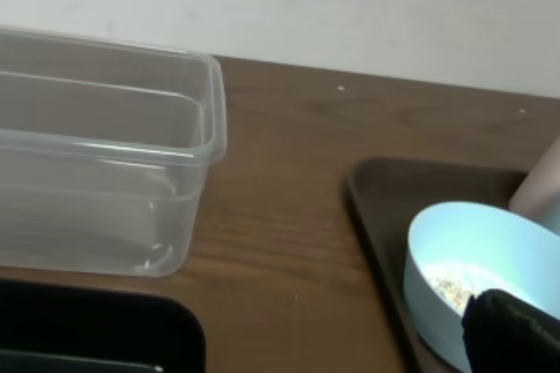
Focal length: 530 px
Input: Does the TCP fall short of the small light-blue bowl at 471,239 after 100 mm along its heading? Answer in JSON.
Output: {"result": true}
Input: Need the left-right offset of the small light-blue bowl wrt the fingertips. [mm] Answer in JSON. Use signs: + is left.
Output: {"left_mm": -168}
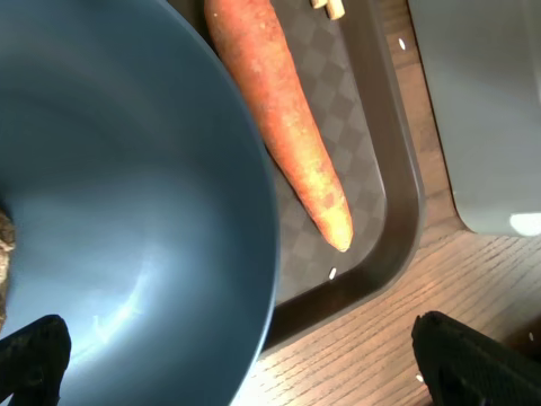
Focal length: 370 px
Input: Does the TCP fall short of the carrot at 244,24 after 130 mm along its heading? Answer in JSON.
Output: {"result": false}
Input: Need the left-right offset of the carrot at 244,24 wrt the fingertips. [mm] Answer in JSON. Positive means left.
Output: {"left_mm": -1}
